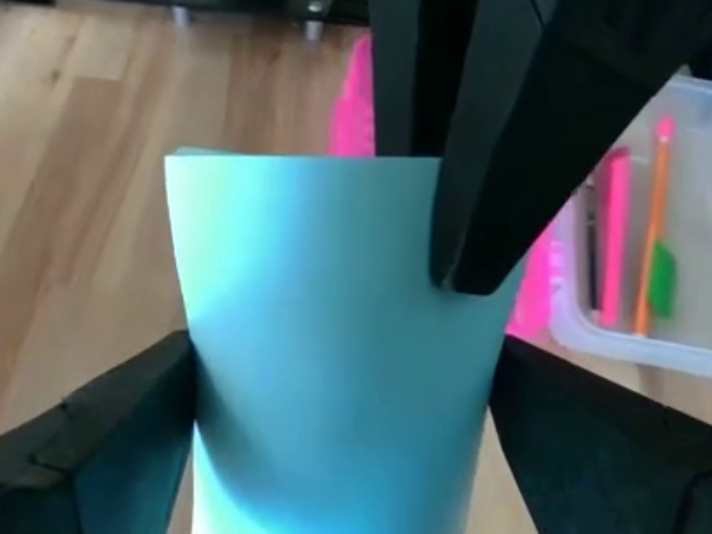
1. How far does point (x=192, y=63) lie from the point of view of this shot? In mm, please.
432 mm
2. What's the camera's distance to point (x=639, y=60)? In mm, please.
69 mm
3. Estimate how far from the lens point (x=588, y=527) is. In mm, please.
79 mm
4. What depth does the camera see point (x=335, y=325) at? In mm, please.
83 mm
